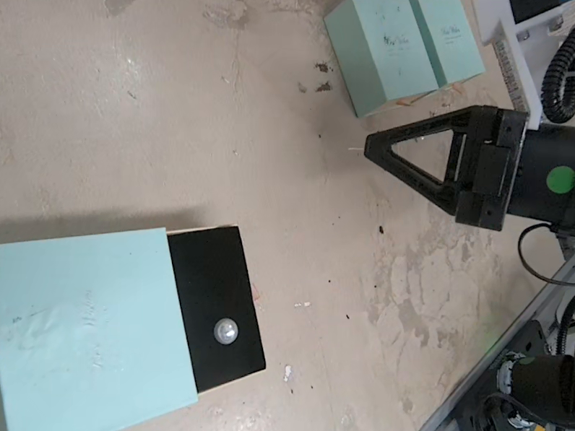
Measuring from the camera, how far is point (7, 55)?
0.265m

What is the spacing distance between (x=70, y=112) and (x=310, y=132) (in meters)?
0.183

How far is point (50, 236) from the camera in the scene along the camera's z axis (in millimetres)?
256

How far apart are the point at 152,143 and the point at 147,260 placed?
85mm

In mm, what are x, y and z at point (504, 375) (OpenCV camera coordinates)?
(219, 153, 480)

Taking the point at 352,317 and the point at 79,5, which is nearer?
the point at 79,5

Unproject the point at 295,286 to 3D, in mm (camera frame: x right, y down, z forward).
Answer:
(5, 49, 351)

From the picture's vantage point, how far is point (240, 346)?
281 mm

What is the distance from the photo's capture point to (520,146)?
0.295 meters

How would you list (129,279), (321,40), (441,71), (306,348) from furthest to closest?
(441,71) → (321,40) → (306,348) → (129,279)

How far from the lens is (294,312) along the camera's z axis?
1.128 ft

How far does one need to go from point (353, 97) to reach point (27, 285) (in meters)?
0.309

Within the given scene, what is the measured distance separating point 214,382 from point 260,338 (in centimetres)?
4.0

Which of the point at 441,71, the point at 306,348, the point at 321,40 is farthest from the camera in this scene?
the point at 441,71

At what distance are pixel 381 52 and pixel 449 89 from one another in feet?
0.531

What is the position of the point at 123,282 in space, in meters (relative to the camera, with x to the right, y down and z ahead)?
(-0.082, 0.032, 0.239)

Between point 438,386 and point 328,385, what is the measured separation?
0.134 m

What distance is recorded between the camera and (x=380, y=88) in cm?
41.8

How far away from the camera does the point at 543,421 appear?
1.503 feet

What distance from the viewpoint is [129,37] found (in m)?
0.313

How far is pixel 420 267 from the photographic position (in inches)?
17.59

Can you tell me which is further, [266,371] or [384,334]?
[384,334]

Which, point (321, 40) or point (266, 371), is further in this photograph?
point (321, 40)
